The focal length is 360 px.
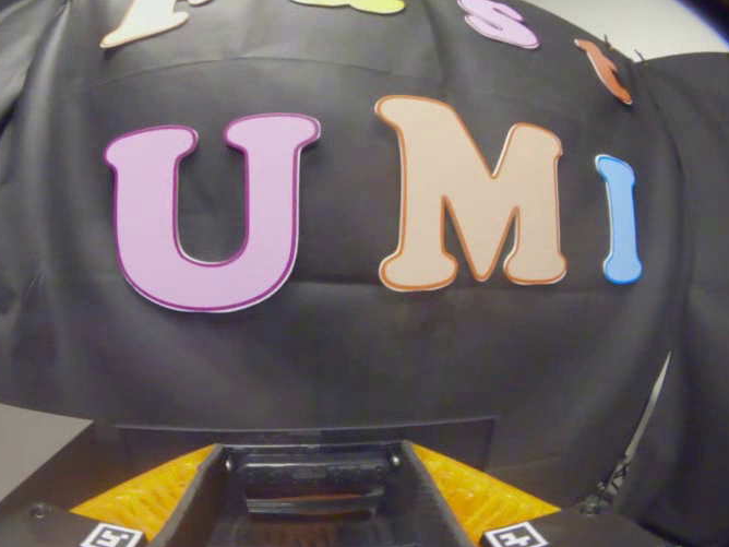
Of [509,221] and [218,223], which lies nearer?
[218,223]

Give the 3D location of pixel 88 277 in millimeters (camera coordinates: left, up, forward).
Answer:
(386, 5, 398)

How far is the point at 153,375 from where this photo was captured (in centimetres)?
42.0

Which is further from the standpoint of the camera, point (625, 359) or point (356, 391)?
point (625, 359)

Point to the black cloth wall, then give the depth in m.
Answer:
(327, 361), 0.456 m

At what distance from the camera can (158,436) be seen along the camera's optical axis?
0.228m

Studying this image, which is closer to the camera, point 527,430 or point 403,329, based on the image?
point 403,329

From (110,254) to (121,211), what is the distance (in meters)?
0.072

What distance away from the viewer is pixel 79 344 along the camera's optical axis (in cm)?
39.6

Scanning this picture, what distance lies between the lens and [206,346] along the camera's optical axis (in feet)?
1.414

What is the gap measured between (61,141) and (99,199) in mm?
154

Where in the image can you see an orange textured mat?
(142, 498)

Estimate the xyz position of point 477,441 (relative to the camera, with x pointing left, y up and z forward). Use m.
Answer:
(-0.110, -0.175, 0.288)

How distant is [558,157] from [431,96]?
0.236m

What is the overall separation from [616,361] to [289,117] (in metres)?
0.752

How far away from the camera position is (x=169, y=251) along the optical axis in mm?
409

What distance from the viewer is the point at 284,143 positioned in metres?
0.408

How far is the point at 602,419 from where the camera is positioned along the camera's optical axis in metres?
0.579

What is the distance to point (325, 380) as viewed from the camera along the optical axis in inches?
18.05
